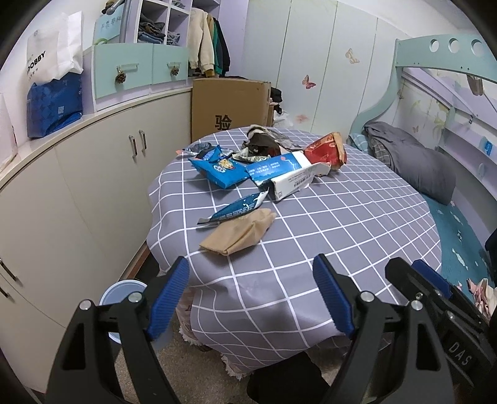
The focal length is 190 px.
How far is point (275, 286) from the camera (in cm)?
15.9
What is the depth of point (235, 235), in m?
0.165
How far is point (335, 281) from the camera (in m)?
0.083
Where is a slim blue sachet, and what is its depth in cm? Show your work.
Location: (236, 208)
Edge pixels: (203, 225), (267, 195)
Size in the image = √((267 − 203)² + (225 − 195)²) = 71 px
Actual size ≈ 8.8 cm
Depth = focal length × actual size / size in the image = 190 × 8.8 / 71 = 23.5 cm
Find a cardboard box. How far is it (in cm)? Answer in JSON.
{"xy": [230, 106], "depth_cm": 100.0}
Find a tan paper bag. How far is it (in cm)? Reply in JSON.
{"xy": [239, 231], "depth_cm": 16.4}
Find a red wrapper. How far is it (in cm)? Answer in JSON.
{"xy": [326, 149], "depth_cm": 33.6}
